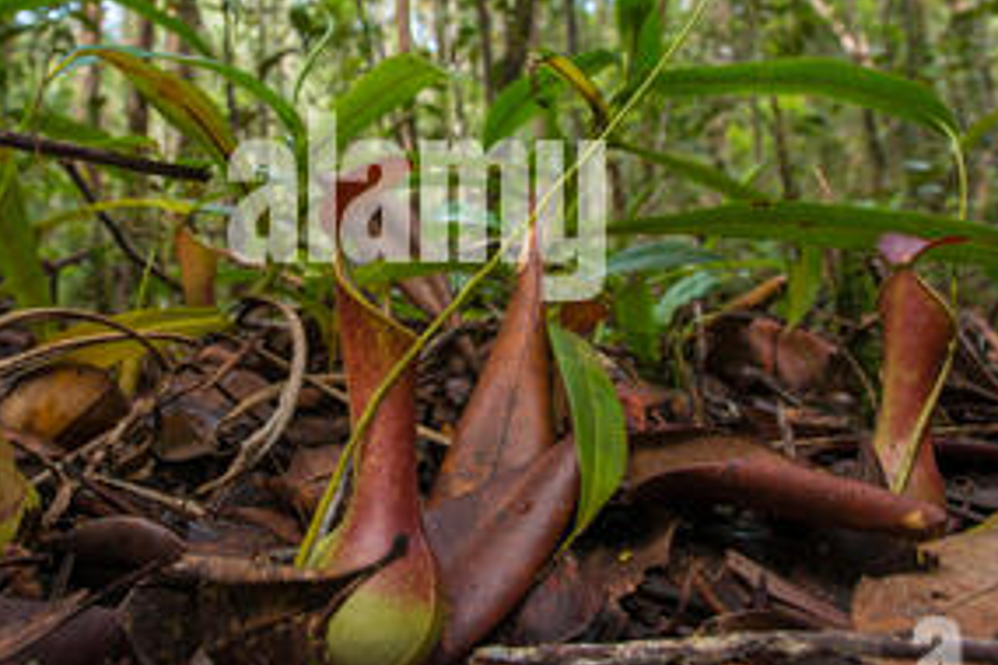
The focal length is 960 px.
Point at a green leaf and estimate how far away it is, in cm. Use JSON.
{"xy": [877, 225], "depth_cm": 41.4}
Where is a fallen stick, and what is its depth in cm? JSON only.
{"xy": [779, 645], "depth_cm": 30.4}
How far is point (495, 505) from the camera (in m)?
0.36
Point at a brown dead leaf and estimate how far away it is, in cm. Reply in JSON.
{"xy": [772, 484], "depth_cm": 35.5}
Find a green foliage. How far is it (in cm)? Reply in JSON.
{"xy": [590, 425], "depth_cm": 34.2}
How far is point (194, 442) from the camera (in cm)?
45.8
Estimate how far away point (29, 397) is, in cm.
45.1
